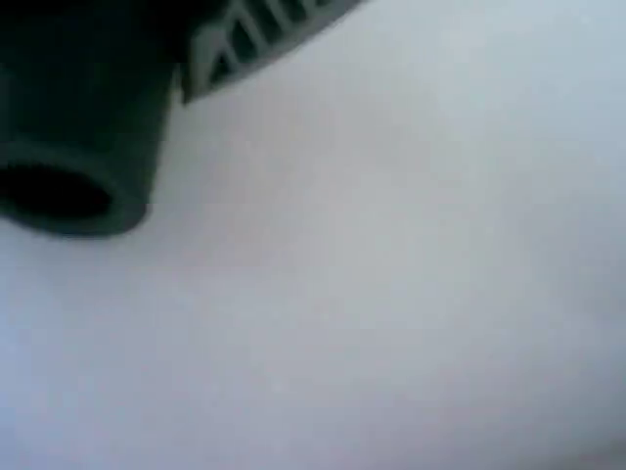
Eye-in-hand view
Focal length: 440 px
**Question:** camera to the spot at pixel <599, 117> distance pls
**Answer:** Somewhere near 12.2 cm.

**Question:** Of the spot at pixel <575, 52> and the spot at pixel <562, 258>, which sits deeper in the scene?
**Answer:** That's the spot at pixel <562, 258>.

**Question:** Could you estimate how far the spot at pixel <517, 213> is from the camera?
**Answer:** Close to 13.6 cm.

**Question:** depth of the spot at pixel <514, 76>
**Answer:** That's 12.1 cm.

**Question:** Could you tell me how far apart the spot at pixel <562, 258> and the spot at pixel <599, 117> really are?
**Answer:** Somewhere around 4.4 cm.

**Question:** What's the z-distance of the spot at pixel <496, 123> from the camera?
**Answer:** I'd say 12.6 cm.

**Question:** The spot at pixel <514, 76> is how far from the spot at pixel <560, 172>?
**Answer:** 3.2 cm or so.

